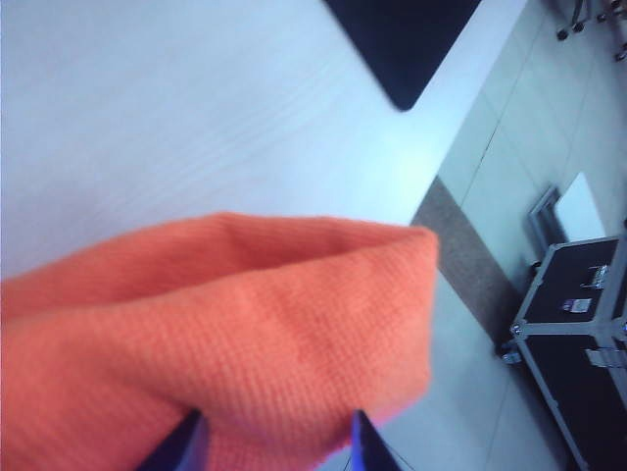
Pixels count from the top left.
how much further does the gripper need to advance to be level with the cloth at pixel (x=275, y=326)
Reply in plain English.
Projected onto the approach axis, the distance from the fingertips to the cloth at pixel (x=275, y=326) comes to 0.7 cm.
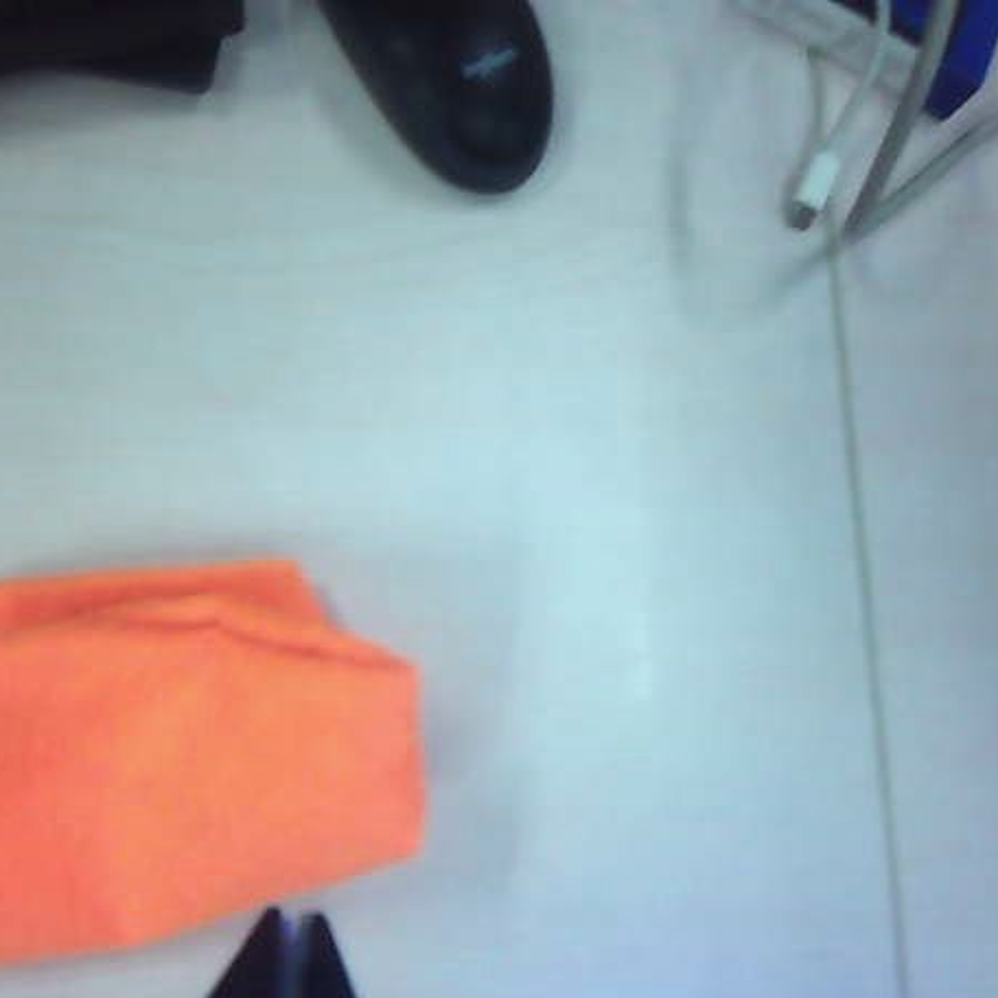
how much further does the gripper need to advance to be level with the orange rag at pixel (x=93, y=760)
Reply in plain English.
Projected onto the approach axis, the distance from the fingertips to the orange rag at pixel (x=93, y=760) comes to 12.6 cm.
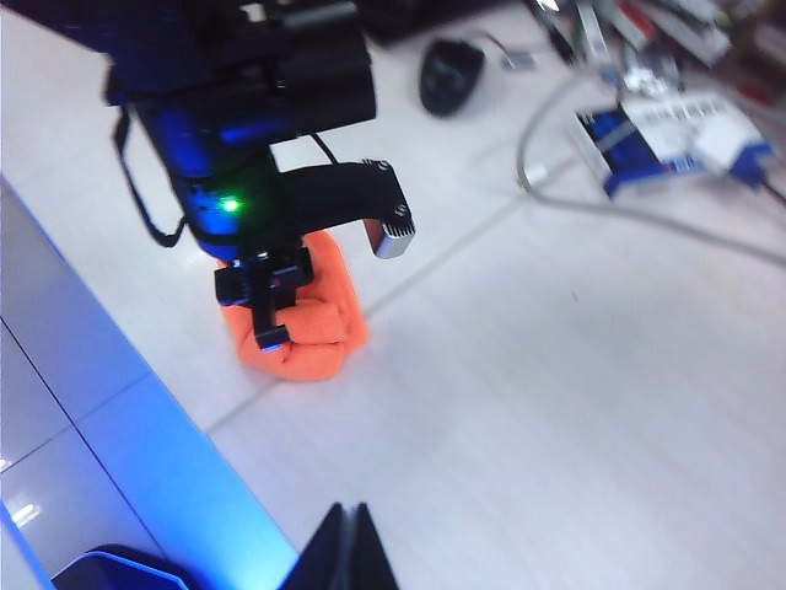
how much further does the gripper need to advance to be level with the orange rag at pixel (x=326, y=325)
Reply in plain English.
Projected onto the approach axis, the distance from the fingertips to the orange rag at pixel (x=326, y=325) comes to 24.8 cm.
